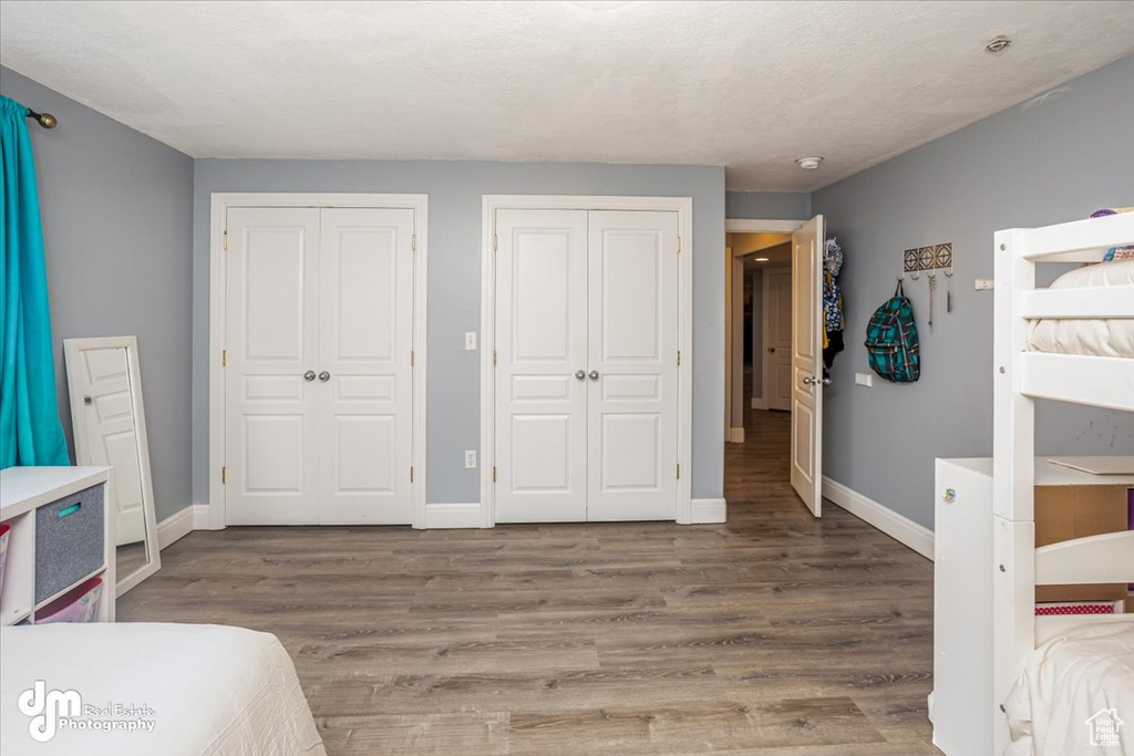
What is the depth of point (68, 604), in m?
2.445
